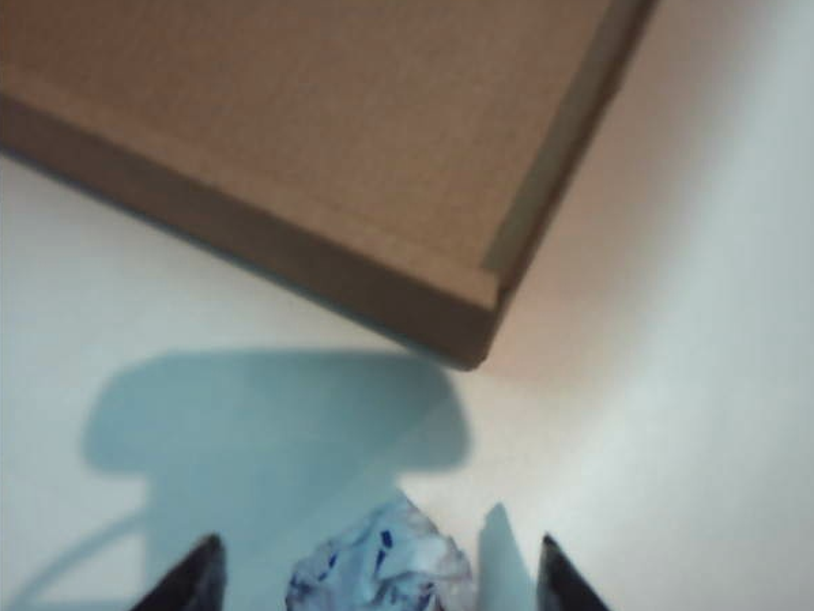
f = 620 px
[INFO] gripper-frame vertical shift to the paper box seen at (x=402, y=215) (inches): up 1.1
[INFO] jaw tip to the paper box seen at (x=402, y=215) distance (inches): 3.2
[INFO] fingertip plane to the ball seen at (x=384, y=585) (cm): 1.1
